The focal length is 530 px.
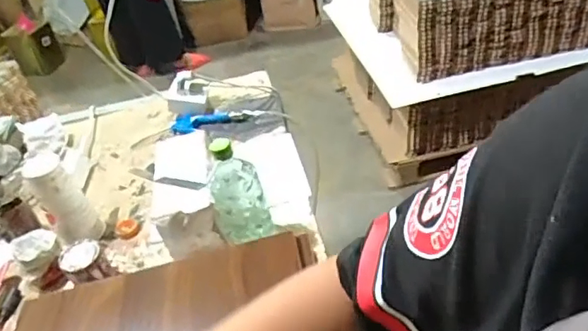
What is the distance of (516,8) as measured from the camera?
6.568ft

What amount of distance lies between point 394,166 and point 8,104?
174.7 cm

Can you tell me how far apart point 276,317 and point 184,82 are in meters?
0.958

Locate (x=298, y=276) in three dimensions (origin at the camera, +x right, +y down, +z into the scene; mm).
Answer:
(4, 88, 416)

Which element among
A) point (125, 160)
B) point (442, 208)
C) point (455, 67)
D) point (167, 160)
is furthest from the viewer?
point (455, 67)

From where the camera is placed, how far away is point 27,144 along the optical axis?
1.256 meters

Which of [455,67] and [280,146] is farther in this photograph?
[455,67]

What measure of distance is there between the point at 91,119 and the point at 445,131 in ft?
4.454

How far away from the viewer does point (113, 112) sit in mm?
1407

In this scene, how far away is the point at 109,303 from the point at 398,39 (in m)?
2.197

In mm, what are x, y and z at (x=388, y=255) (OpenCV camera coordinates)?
(66, 63, 367)

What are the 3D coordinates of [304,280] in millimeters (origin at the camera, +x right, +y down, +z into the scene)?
(9, 89, 410)

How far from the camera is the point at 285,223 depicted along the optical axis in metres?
0.897

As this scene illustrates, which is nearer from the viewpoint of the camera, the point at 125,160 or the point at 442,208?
the point at 442,208

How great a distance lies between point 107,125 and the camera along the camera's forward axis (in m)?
1.373

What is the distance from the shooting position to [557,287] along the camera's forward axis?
192mm

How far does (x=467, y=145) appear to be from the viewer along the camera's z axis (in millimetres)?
2190

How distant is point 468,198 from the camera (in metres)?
0.262

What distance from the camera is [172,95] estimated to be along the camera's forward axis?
1253mm

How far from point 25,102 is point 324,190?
1452 mm

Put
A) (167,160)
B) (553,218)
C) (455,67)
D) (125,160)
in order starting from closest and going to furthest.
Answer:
(553,218) < (167,160) < (125,160) < (455,67)

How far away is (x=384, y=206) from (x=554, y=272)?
1.907 m

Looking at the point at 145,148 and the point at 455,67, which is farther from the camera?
the point at 455,67
